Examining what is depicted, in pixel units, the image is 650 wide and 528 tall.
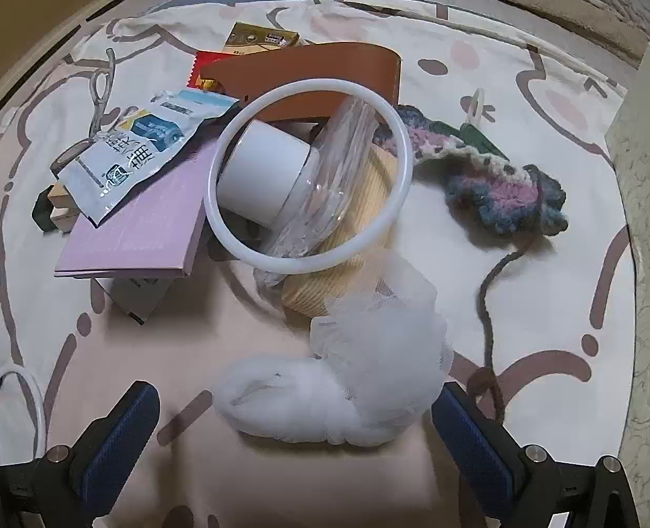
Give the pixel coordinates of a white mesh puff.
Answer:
(342, 382)

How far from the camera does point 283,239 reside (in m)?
0.108

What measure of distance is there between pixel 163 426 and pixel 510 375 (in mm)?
140

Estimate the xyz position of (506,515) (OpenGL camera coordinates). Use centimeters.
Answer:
(4.5, -5.7, -4.9)

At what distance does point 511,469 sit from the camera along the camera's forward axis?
0.187ft

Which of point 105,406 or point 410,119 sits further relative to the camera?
point 410,119

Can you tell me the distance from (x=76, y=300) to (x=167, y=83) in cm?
20.0

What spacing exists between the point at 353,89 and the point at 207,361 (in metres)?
0.118

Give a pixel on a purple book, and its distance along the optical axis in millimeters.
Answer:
(148,215), 109 millimeters

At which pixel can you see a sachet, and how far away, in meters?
(143, 152), 0.121 meters

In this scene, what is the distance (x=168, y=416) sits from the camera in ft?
0.353

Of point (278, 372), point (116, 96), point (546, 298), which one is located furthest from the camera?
point (116, 96)

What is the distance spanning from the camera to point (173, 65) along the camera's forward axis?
24.0 centimetres

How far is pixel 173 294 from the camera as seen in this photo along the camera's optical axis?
133mm

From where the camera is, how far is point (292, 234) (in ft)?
0.352

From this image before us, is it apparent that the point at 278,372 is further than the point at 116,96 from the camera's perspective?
No

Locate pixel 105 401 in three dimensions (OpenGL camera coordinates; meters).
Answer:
(-0.098, -0.061, -0.111)

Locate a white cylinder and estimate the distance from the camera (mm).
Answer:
(263,173), 108 mm

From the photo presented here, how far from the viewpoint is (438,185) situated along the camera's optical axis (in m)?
0.150

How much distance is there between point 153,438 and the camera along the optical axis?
0.103 metres
